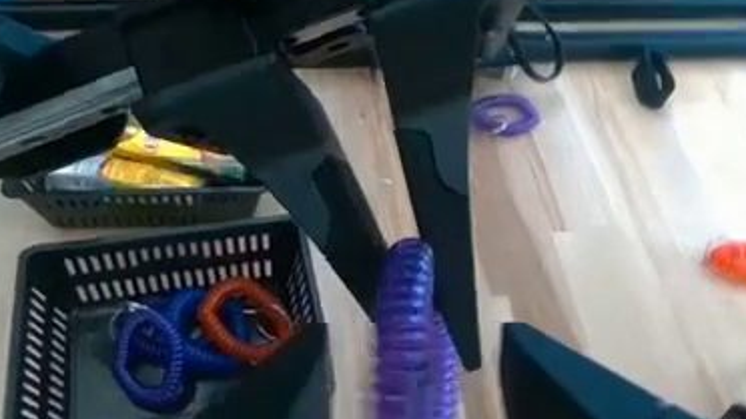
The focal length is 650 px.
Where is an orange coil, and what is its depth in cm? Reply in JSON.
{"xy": [243, 287], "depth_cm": 38.5}
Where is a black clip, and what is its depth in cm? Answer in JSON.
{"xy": [654, 77], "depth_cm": 53.8}
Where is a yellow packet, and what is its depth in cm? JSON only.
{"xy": [123, 173], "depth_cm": 41.6}
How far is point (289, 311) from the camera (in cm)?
39.6
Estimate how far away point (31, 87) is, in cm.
13.5
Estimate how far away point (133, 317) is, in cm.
36.4
